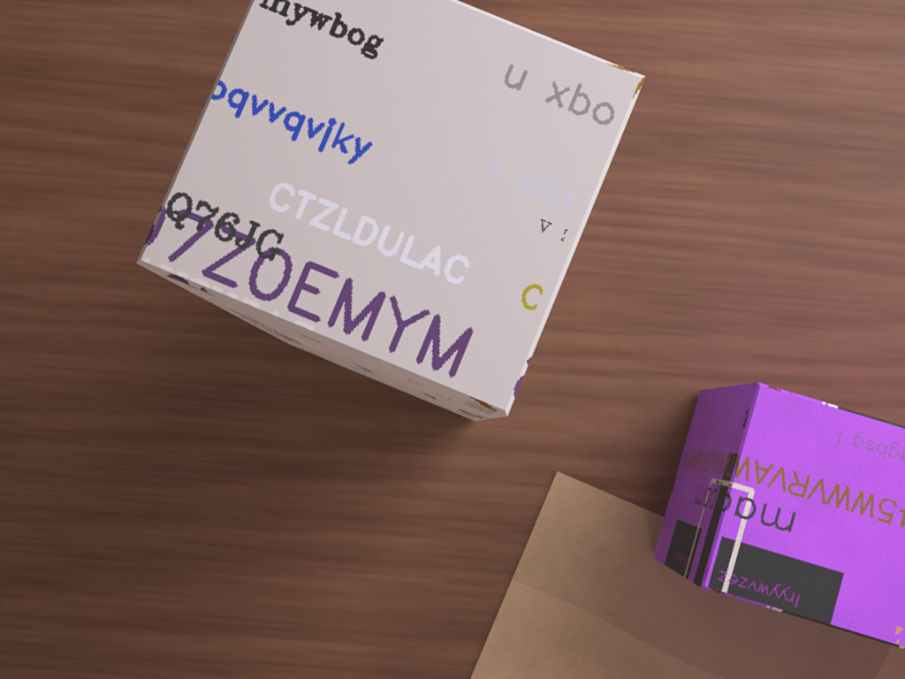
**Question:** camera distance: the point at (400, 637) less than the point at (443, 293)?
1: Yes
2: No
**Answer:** 2

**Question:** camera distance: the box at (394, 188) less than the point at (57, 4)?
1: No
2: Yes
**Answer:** 2

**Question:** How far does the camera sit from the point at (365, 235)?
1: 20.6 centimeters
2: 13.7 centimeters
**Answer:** 1

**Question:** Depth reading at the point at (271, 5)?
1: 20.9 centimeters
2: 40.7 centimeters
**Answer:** 1

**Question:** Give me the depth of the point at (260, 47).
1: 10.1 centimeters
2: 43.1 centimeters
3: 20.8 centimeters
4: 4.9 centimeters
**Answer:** 3

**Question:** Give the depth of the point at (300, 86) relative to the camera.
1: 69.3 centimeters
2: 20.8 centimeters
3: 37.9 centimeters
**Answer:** 2

